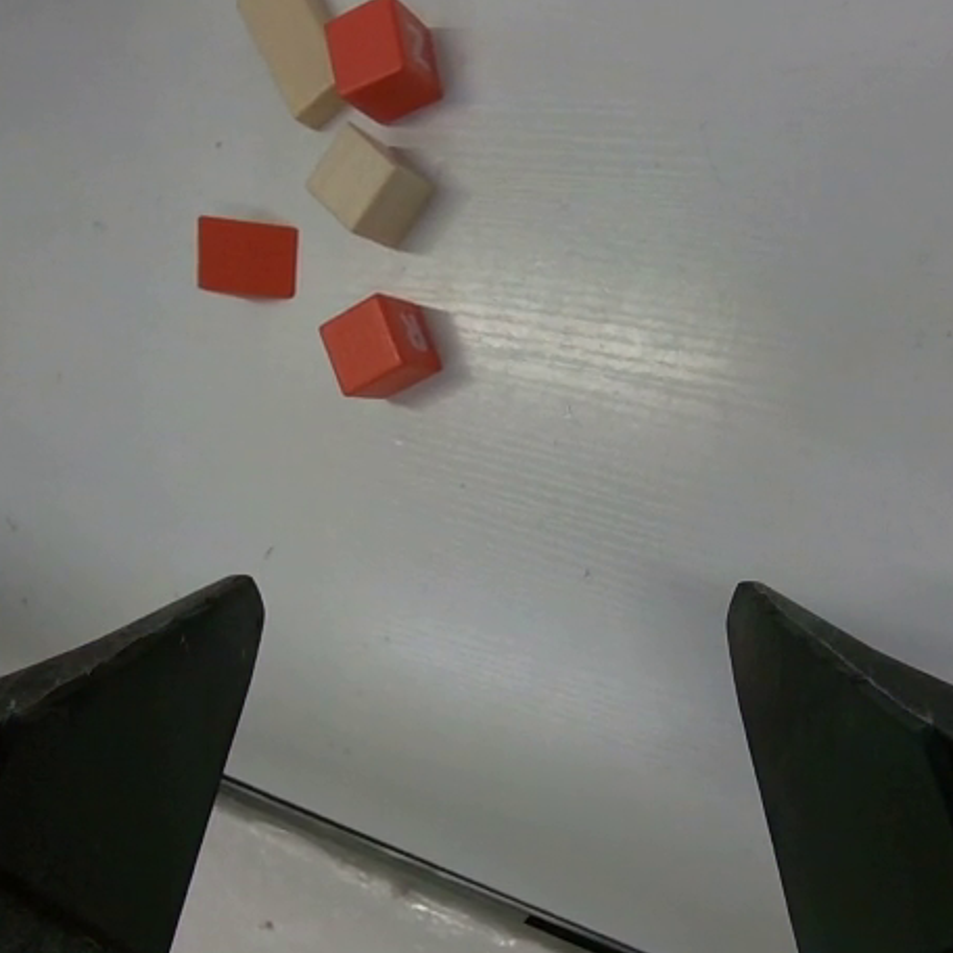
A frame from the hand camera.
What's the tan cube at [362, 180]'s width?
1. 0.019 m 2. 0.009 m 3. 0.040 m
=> 3. 0.040 m
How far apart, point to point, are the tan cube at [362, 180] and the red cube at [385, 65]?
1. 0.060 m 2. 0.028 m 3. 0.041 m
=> 3. 0.041 m
